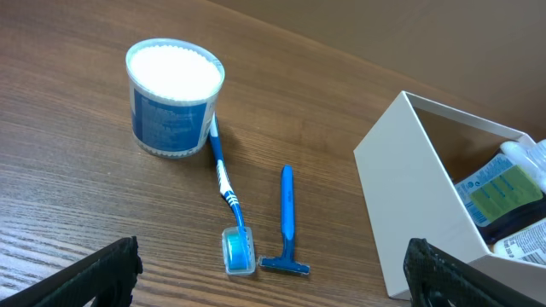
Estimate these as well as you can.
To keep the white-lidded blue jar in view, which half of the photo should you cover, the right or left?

right

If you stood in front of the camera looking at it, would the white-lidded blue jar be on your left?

no

